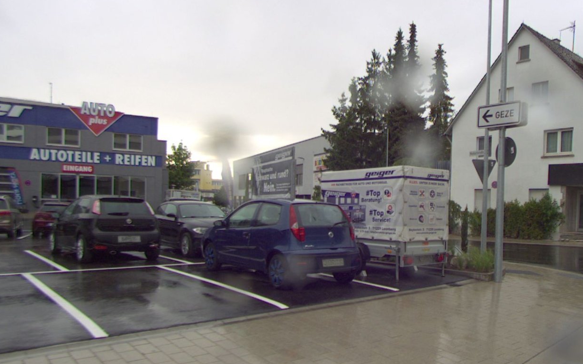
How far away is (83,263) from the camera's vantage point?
33.9ft

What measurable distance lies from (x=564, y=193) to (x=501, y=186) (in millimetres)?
3464

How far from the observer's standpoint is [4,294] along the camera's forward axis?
6.80m

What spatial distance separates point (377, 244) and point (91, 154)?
114 ft

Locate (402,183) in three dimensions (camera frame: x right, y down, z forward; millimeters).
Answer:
(2111, 26, 8765)

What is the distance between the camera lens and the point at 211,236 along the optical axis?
9549 millimetres

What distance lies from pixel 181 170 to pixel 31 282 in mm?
56852

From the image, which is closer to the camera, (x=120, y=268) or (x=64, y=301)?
(x=64, y=301)

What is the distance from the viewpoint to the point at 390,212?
29.5 feet

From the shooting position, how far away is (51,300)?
641cm

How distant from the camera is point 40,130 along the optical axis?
1640 inches

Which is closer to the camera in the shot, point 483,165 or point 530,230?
point 483,165

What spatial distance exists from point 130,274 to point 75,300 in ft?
7.14

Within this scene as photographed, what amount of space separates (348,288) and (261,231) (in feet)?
5.77

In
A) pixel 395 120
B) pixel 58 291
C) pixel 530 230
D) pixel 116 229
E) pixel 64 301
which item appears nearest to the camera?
pixel 64 301

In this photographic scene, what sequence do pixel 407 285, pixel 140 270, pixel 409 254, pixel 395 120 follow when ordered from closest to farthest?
pixel 407 285 → pixel 409 254 → pixel 140 270 → pixel 395 120

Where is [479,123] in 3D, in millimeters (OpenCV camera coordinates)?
(3942, -1189, 9587)

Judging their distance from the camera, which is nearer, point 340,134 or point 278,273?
point 278,273

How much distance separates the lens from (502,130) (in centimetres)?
2722

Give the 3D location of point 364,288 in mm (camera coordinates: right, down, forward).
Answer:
(1228, 1720, 7713)

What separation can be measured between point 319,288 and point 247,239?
5.32 feet

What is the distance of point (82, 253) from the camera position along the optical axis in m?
10.5

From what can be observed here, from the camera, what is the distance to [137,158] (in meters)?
40.5
